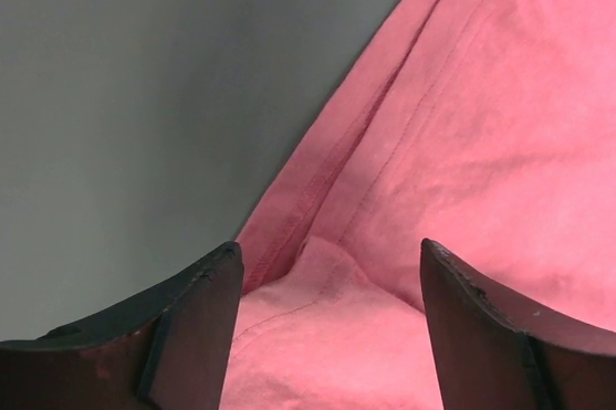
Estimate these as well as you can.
If the gripper moves 5 in in the direction it points, is it still short of the t-shirt cloth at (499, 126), or not? Yes or no? no
How far is the t-shirt cloth laterally from where the fingertips are (inches)? Number only. Count right as positive. 2.8
